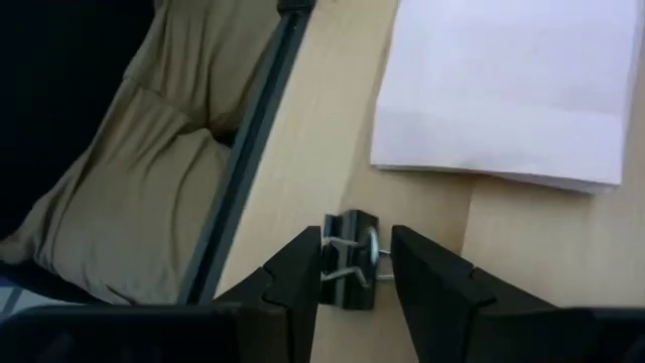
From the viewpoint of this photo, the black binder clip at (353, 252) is 0.120 metres away.
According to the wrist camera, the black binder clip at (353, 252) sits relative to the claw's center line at 0.010 metres down.
